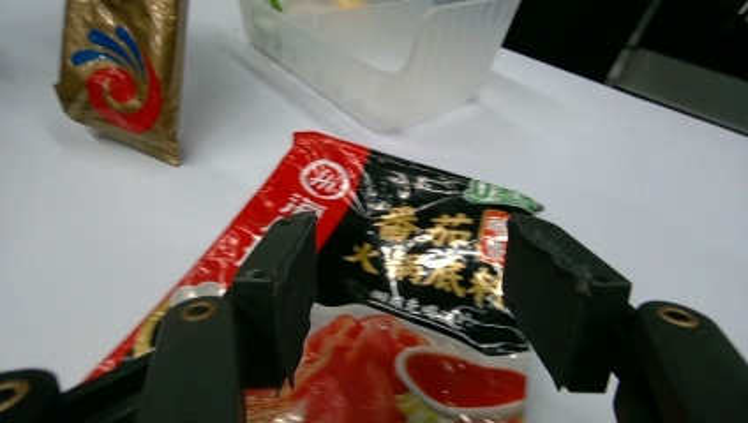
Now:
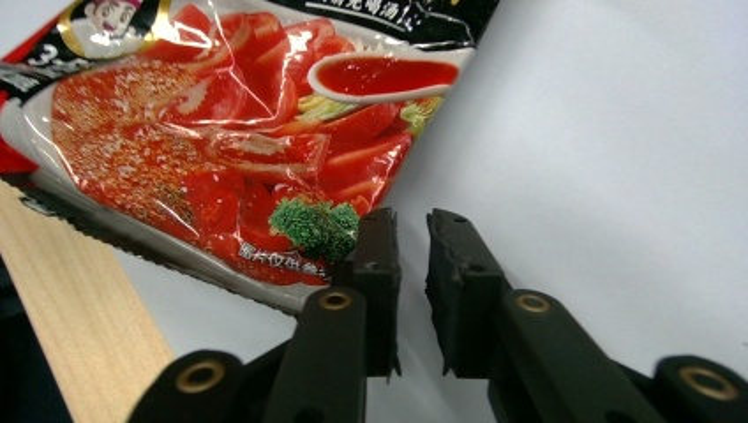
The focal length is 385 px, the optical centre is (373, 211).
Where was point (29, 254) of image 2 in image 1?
out of view
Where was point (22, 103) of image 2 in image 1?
out of view
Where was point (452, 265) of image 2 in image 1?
on the gripper
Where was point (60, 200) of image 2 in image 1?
out of view
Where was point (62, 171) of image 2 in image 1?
out of view
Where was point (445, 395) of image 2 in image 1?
out of view
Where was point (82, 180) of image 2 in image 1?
out of view
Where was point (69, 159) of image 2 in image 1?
out of view
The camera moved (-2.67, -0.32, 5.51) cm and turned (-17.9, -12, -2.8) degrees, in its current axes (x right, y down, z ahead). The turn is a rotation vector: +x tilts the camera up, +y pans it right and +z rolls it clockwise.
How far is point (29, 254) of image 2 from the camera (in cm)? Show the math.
Same point in image 1: out of view, so can't triangulate
Depth by eye ~ 13.9 cm
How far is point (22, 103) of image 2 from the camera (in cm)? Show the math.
Same point in image 1: out of view, so can't triangulate
Depth by eye ~ 11.3 cm
